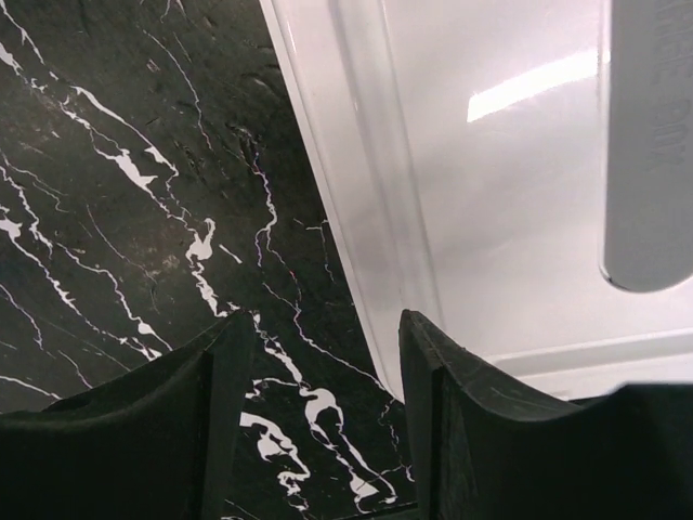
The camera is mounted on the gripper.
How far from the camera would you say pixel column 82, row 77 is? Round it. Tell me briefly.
The camera is 6 inches from pixel column 82, row 77.
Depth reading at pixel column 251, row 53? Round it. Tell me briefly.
About 6 inches.
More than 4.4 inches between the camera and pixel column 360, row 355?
yes
